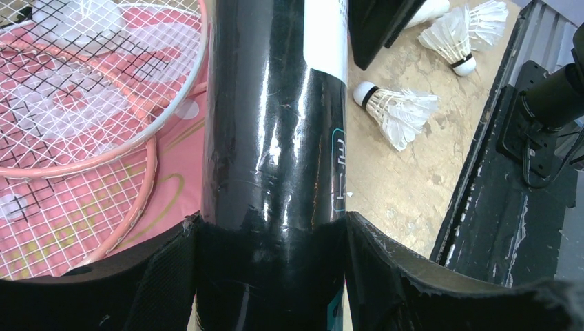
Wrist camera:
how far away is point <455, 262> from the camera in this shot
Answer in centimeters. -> 28.3 centimeters
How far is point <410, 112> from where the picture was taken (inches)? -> 10.8 inches
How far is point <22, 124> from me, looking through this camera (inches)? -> 8.5 inches
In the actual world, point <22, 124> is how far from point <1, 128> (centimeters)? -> 1.3 centimeters
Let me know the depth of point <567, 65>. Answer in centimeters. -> 34.9 centimeters
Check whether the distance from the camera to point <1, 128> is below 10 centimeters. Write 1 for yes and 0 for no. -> 0
